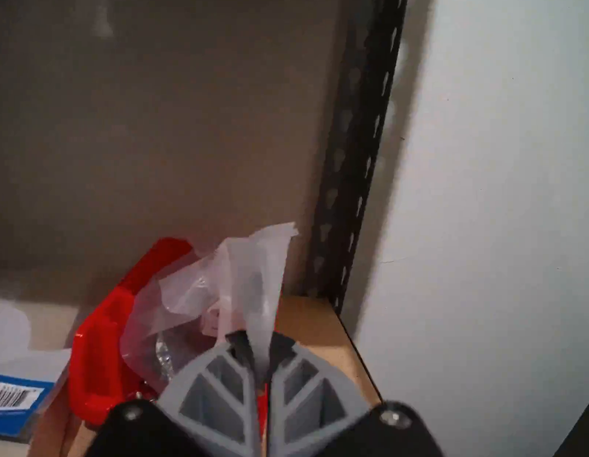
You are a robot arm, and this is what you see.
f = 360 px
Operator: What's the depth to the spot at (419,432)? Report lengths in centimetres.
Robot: That's 7 centimetres.
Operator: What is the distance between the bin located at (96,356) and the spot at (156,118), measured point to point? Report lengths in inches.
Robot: About 9 inches apart.
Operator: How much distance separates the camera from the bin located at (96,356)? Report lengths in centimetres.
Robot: Close to 17 centimetres.
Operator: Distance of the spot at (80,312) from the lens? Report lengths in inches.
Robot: Maybe 9 inches.
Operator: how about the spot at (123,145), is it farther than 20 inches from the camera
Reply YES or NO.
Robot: NO
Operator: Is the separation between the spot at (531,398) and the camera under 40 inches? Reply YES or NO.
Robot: YES
